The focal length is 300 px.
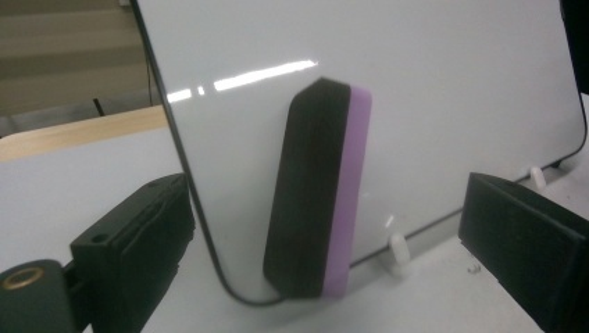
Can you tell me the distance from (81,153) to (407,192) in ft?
1.07

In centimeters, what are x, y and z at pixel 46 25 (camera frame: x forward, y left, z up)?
(99.0, 82.1, 46.7)

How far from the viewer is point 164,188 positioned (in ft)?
0.27

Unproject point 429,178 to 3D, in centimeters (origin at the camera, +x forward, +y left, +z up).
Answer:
(23.1, -10.4, -0.9)

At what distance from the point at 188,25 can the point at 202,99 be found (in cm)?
4.2

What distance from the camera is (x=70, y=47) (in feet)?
3.46

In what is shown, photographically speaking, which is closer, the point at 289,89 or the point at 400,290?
the point at 289,89

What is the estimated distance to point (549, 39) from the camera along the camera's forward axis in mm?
298

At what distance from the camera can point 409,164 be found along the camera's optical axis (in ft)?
0.73

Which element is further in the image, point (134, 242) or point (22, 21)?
point (22, 21)

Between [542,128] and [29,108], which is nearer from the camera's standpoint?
[542,128]

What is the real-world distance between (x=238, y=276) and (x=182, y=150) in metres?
0.08

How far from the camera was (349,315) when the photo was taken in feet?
0.67

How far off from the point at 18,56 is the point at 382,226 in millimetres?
1325

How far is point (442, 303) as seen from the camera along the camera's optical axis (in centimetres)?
21.1

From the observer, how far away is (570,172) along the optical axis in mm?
325

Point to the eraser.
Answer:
(317,188)

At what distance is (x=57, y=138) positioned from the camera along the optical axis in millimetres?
374
